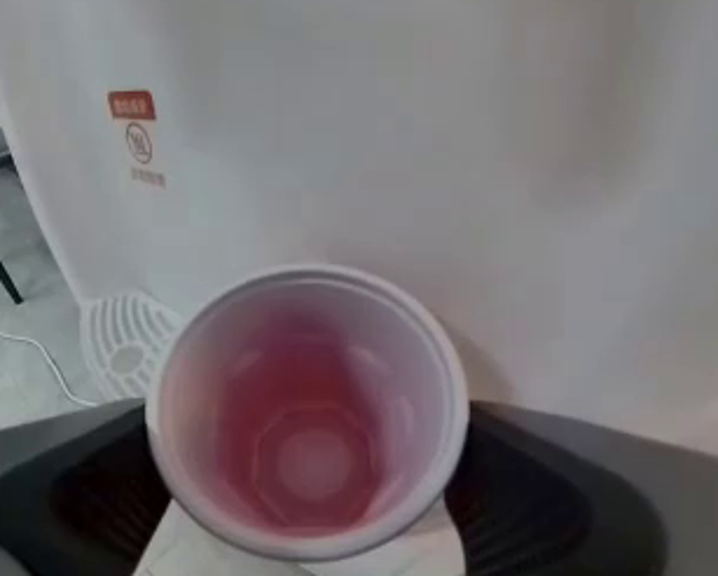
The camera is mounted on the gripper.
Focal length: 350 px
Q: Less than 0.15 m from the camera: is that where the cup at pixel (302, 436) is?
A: Yep
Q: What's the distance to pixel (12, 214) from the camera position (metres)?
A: 1.03 m
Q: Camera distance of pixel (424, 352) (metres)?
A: 0.09 m
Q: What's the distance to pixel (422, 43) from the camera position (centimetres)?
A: 6 cm
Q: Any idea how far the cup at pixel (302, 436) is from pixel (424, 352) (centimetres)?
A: 5 cm
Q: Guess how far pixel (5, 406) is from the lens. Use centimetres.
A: 54 cm
